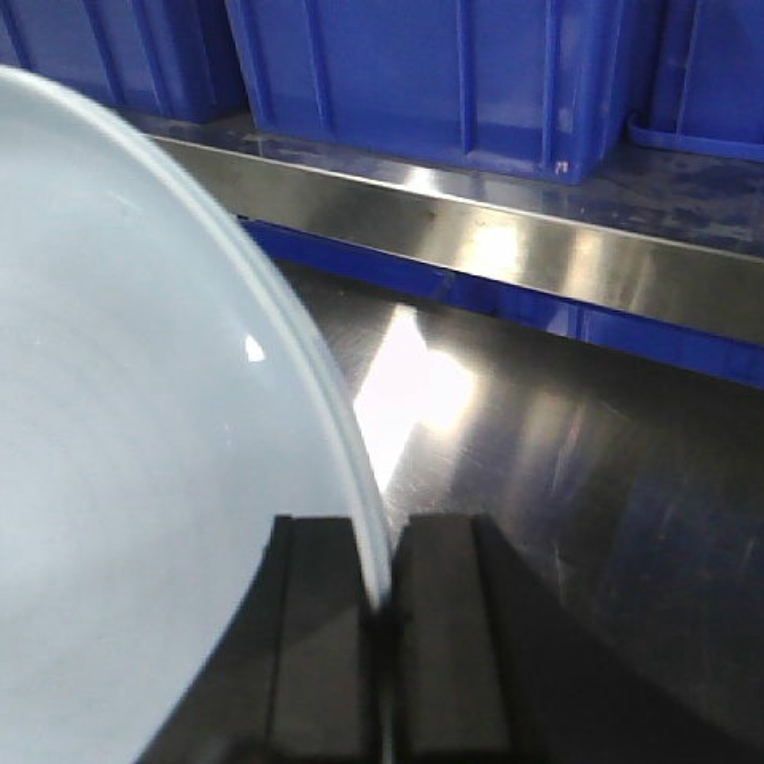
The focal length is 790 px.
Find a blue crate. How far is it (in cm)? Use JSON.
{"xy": [500, 86], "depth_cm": 56.1}
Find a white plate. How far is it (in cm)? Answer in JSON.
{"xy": [104, 389], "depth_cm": 14.3}
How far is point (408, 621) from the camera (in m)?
0.091
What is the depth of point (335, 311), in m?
0.651
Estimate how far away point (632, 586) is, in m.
0.409
